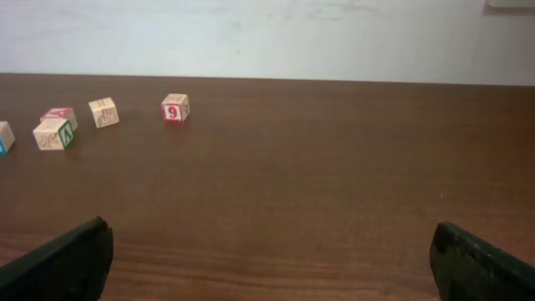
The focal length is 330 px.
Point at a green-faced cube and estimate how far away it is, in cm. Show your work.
Position in the image: (53, 132)
Endpoints: (53, 119), (53, 149)
Size in pixels = 149 - 119 = 30 px
Actual size: about 3.9 cm
Depth = focal length * actual size / size in pixels = 330 * 3.9 / 30 = 42.9 cm
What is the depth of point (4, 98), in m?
0.551
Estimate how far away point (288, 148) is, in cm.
43.3
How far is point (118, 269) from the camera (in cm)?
27.7
